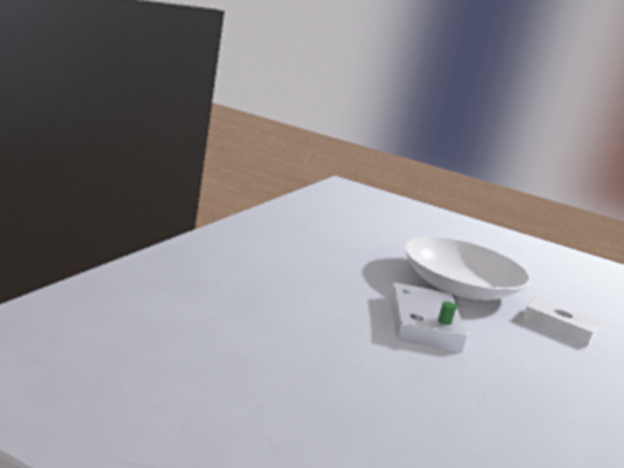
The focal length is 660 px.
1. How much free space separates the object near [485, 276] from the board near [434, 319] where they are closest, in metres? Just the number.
0.01
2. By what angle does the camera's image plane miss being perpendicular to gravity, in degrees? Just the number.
71
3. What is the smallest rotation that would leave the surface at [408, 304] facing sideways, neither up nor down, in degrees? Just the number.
89
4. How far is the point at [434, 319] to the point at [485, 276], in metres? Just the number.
0.18
